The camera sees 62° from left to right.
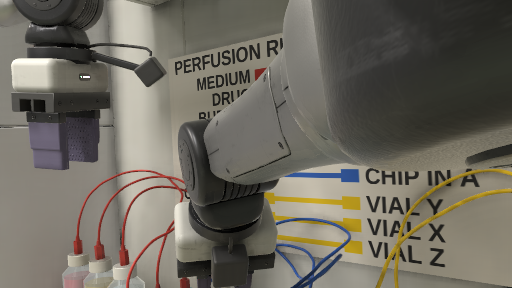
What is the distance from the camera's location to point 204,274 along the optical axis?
41.6 cm

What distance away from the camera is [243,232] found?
0.383 m

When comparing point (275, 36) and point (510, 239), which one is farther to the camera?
point (275, 36)

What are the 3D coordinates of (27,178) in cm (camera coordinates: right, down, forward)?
(-40.1, 6.1, 75.6)

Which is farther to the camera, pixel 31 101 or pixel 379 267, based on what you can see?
pixel 379 267

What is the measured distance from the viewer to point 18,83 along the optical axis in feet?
1.422

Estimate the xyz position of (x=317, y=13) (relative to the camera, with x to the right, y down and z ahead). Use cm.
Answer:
(0.8, -1.8, 5.8)

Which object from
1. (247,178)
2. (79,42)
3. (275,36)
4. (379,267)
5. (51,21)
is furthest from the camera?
(275,36)

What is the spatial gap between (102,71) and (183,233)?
226mm

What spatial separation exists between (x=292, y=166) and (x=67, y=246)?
2.350 ft

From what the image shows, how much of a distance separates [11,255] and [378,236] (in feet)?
1.985

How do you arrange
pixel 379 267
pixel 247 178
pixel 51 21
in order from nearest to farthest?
pixel 247 178 → pixel 51 21 → pixel 379 267

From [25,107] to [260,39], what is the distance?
13.33 inches

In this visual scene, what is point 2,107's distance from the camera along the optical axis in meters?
0.728

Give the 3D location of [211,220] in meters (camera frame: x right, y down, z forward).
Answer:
(-0.038, 0.066, 0.369)

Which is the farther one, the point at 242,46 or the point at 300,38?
the point at 242,46

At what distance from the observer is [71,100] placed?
1.476 ft

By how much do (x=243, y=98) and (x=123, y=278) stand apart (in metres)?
0.496

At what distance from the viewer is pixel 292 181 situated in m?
0.620

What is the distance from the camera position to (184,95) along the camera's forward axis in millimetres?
755

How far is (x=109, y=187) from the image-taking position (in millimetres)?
881

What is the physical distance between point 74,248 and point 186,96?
0.326 metres

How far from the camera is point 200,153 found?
0.329m
